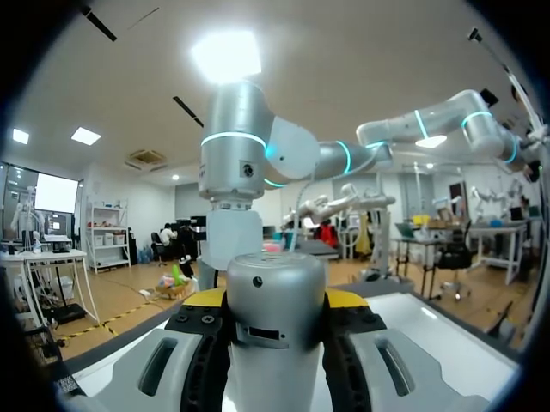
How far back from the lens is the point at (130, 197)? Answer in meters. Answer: 3.80
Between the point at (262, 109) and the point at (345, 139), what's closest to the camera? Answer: point at (262, 109)
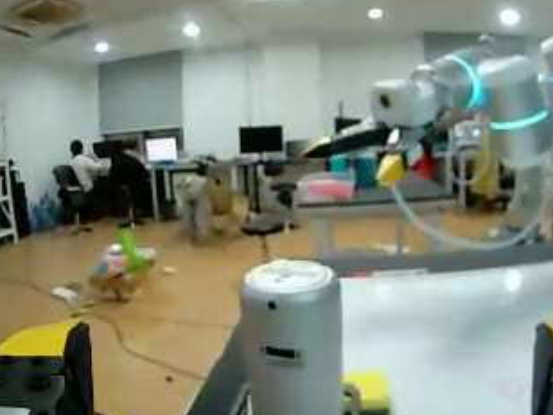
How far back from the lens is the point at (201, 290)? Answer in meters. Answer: 2.72
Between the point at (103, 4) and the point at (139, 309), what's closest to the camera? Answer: point at (139, 309)
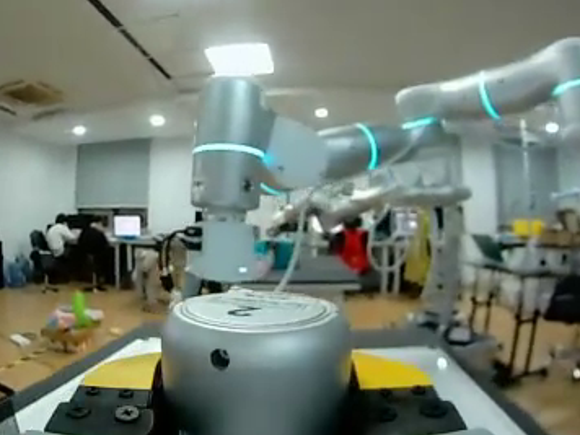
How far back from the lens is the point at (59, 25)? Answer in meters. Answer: 2.07
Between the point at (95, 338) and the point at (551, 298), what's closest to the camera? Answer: point at (551, 298)
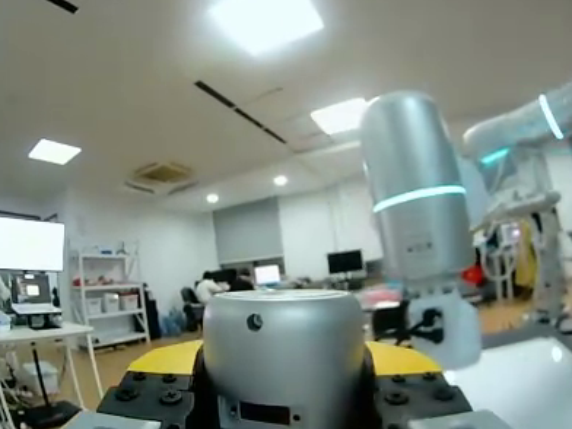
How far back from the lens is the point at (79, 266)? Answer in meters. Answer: 3.70
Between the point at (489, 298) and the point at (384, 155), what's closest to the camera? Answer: point at (384, 155)
